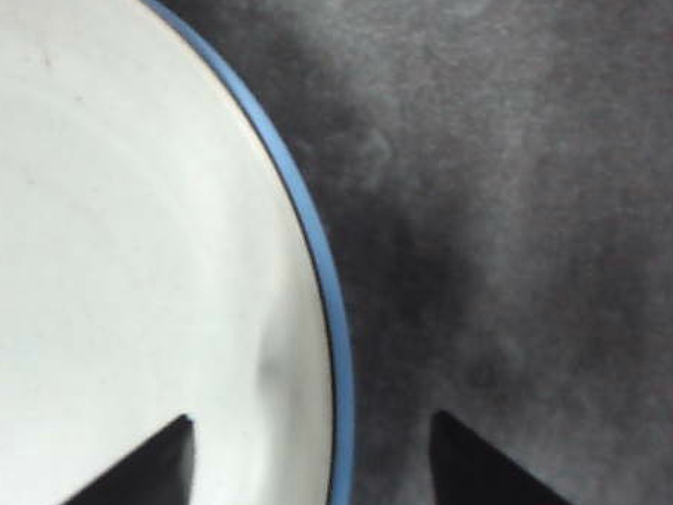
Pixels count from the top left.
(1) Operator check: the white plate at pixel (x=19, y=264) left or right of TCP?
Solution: left
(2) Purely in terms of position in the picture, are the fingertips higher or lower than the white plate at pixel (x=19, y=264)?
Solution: lower
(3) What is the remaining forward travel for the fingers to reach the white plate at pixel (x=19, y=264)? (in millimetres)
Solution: 51
